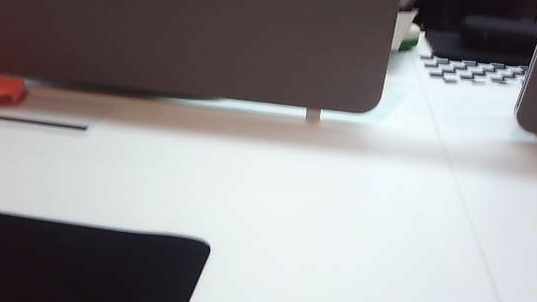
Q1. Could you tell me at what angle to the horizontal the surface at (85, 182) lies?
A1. 0°.

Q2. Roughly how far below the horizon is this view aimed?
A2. 27°.

